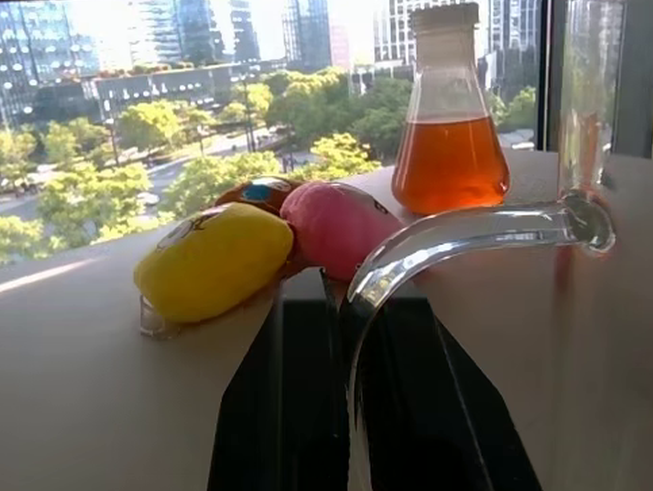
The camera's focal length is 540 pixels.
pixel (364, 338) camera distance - 8.0 cm
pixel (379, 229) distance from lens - 32.7 cm
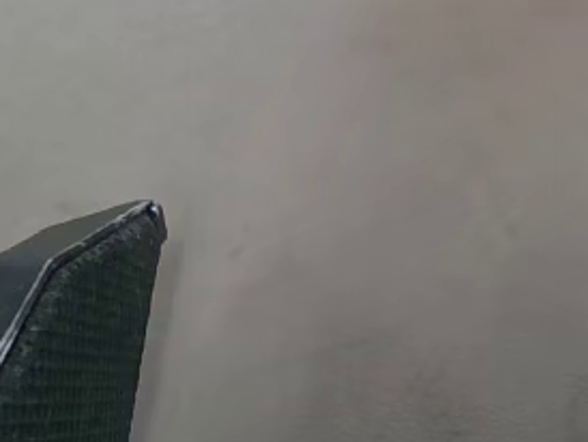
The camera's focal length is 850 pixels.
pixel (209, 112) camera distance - 13.2 cm
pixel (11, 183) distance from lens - 12.9 cm
